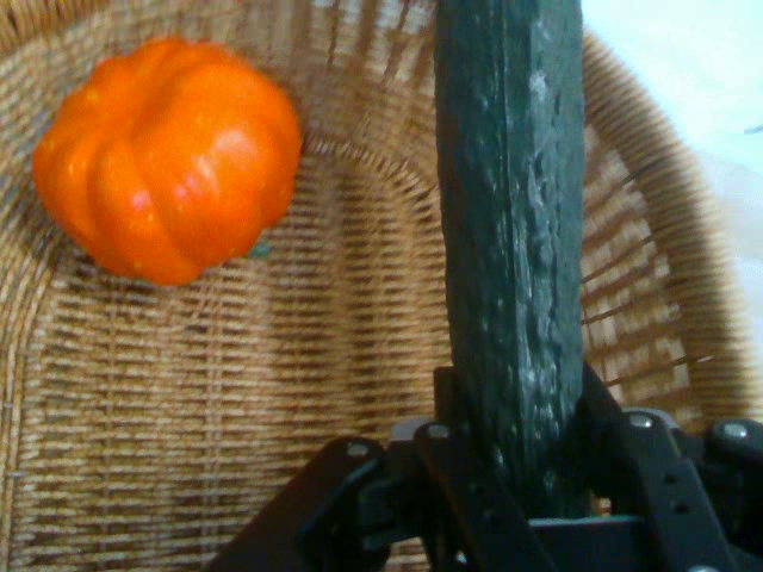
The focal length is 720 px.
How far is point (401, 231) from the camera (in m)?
0.284
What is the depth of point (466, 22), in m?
0.145
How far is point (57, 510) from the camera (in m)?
0.229
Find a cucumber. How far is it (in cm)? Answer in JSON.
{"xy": [513, 238], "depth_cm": 14.4}
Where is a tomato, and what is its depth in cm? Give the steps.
Pixel: (168, 160)
Edge pixels: (89, 79), (255, 239)
Span in the image = √((255 - 89)² + (239 - 79)²) = 231 px
Real span ≈ 7.3 cm
Distance = focal length × real span / span in the image = 720 × 7.3 / 231 = 22.8 cm
